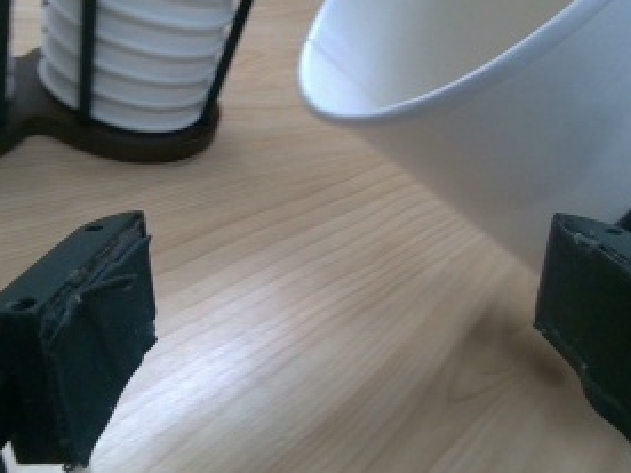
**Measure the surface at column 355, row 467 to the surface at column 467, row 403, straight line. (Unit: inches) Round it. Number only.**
3

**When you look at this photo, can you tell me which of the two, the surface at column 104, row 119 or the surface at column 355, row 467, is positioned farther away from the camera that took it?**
surface at column 104, row 119

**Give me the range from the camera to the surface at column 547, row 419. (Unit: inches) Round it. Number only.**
9

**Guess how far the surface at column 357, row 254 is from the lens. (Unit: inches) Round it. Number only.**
11

